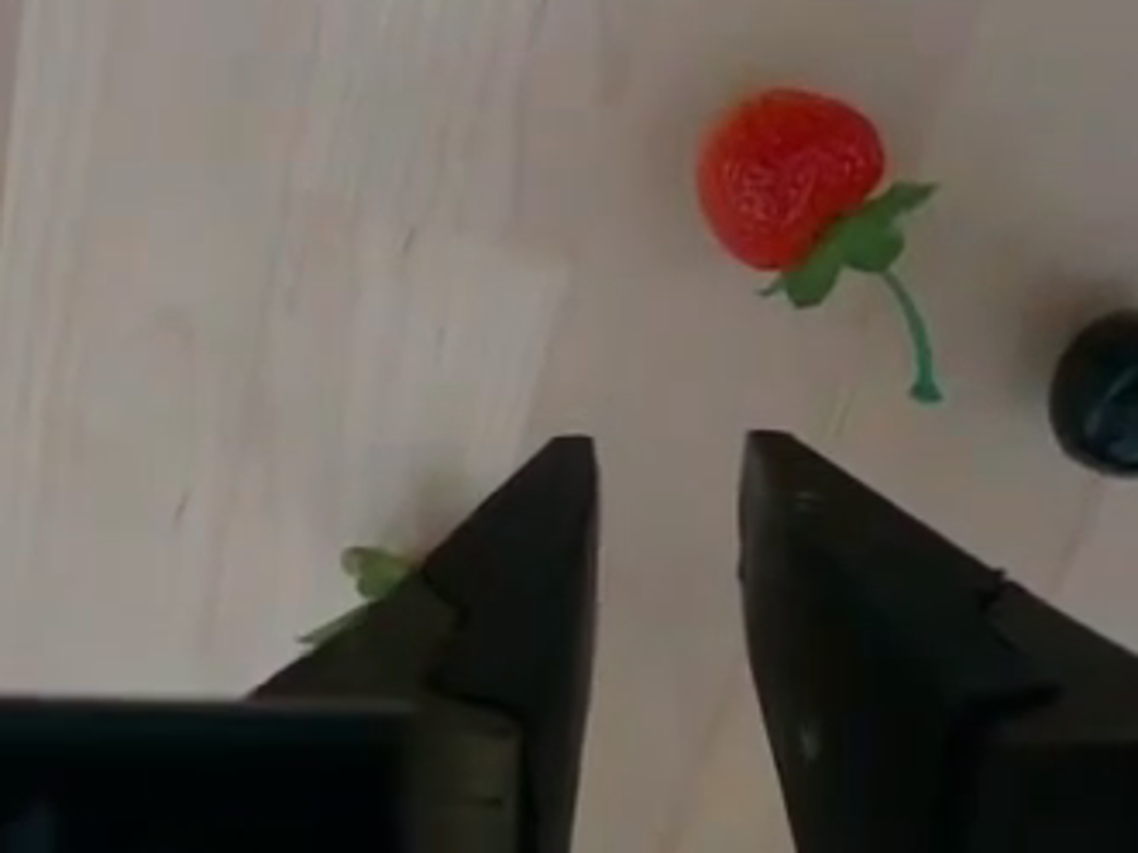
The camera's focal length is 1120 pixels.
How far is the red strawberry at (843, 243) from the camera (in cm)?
16.7
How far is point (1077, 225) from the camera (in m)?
0.167
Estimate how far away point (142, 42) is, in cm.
17.0
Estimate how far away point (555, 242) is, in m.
0.174
